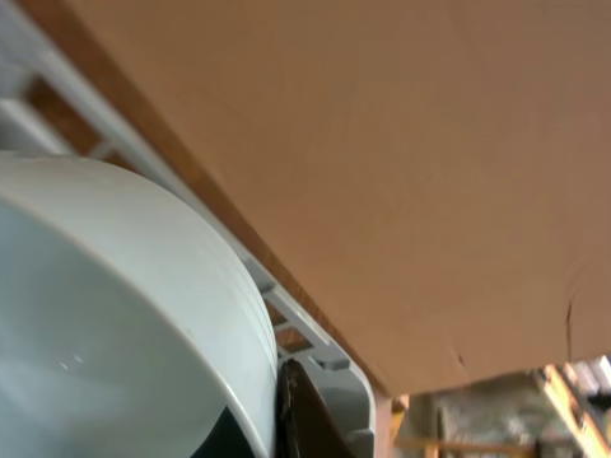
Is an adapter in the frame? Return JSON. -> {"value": false}
Where in the image do you see a light blue bowl, and how far from the camera (in cm)? Return JSON. -> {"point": [61, 317], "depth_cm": 12.6}
